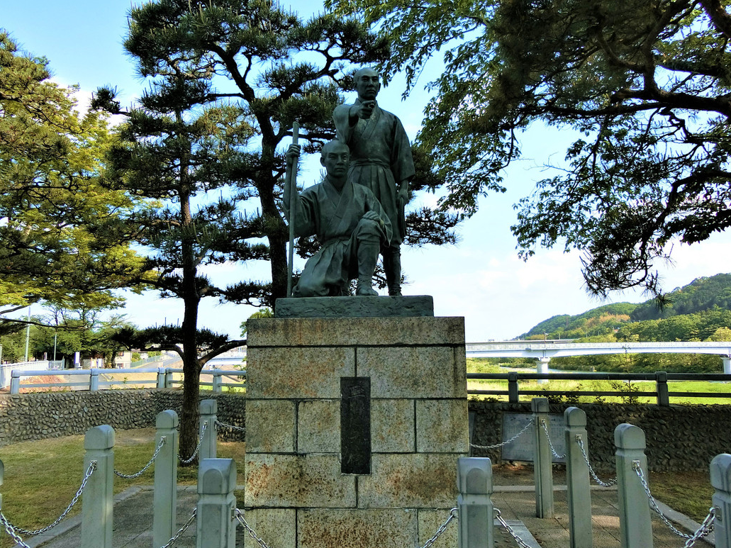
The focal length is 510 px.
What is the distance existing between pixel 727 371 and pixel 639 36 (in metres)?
9.03

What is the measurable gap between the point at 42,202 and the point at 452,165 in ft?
27.7

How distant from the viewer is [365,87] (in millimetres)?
4549

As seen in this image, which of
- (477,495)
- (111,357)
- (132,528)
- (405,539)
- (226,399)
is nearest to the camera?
(477,495)

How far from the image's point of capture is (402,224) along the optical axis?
16.0 ft

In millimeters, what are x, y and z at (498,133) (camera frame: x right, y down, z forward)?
(2478, -2611, 9588)

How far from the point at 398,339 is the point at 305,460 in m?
1.11

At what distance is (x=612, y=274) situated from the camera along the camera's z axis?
320 inches

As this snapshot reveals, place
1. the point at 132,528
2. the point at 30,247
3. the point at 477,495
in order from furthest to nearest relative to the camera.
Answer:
the point at 30,247 > the point at 132,528 > the point at 477,495

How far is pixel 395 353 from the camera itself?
382 cm

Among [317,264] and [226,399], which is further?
[226,399]

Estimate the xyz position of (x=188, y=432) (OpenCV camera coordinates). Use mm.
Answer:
(-3197, 2851, 9235)

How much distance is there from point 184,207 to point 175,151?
1.13 metres

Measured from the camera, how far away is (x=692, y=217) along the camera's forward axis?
769 centimetres

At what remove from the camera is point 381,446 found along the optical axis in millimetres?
3713

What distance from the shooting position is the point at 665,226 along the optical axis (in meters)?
8.00

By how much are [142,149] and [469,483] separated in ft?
24.7

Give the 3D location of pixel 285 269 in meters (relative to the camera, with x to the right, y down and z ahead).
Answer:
(-1.30, -0.08, 8.30)

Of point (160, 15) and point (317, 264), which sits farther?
point (160, 15)

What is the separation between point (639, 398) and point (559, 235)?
3.80m

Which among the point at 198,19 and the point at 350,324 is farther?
the point at 198,19

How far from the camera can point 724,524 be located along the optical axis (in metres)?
2.64

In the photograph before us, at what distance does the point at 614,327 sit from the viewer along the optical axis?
68.7ft
